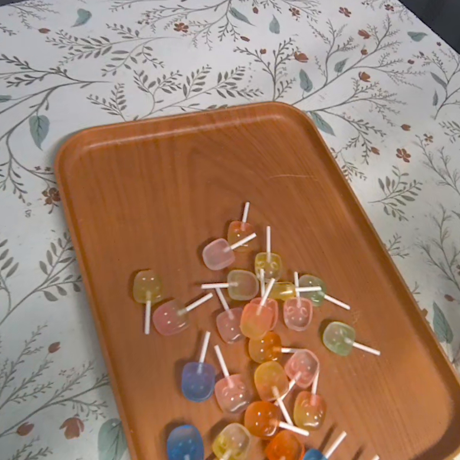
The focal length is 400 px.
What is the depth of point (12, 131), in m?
0.30
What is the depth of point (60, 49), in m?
0.35
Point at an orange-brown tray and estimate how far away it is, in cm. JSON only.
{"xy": [177, 180], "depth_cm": 31.8}
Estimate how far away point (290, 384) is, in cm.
26.8
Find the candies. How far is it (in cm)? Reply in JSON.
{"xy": [263, 358], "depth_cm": 26.9}
